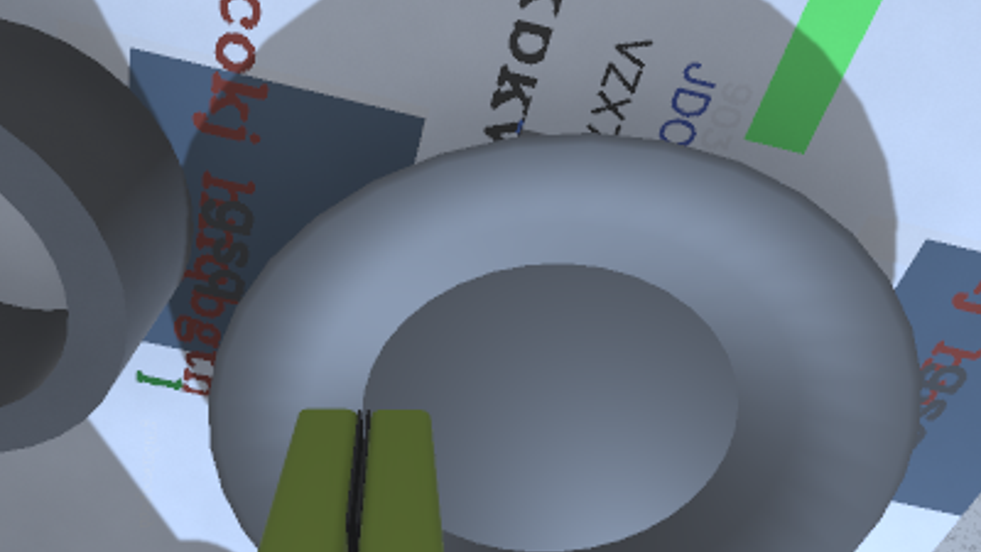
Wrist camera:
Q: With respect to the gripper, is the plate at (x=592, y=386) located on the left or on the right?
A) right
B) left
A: A
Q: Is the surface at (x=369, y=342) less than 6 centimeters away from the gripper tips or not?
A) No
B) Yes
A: A
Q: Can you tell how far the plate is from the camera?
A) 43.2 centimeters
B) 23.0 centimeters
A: B
